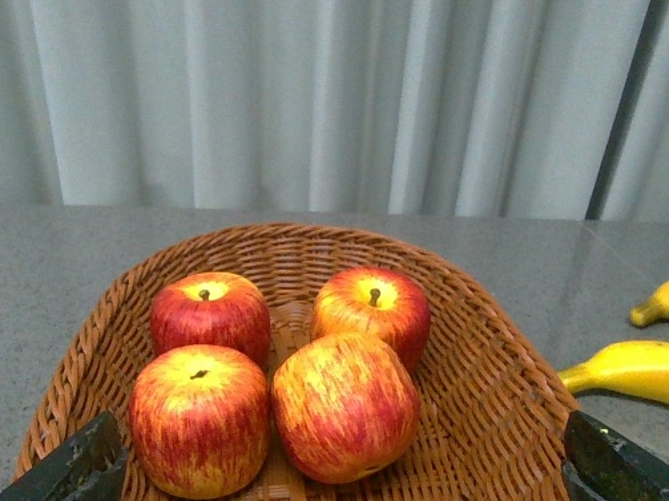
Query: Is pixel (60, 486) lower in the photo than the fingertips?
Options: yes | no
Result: yes
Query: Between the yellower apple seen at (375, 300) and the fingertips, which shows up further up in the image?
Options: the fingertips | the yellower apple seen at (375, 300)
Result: the yellower apple seen at (375, 300)
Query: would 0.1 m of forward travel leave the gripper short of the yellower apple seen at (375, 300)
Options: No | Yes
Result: Yes
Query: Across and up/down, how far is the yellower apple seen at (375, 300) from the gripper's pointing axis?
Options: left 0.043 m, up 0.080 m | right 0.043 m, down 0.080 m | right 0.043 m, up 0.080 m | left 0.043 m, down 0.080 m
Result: right 0.043 m, down 0.080 m
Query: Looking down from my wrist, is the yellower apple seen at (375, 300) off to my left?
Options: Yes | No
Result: No
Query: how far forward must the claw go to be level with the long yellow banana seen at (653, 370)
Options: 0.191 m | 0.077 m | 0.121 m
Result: 0.191 m
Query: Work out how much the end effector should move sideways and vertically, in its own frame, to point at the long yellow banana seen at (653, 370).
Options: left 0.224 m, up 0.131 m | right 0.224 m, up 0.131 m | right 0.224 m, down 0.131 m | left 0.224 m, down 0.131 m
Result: right 0.224 m, down 0.131 m
